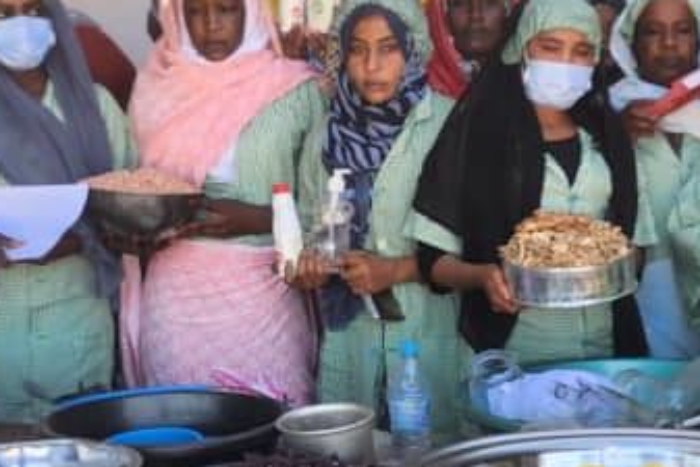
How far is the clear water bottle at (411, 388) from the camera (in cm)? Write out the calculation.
Edges: (404, 340), (413, 449)
Real span: about 20.6 cm
Apparent span = sqrt((413 - 404)^2 + (449 - 340)^2) = 109 px
Focal length: about 1270 px
Depth = focal length * real span / apparent span = 1270 * 20.6 / 109 = 240.0 cm
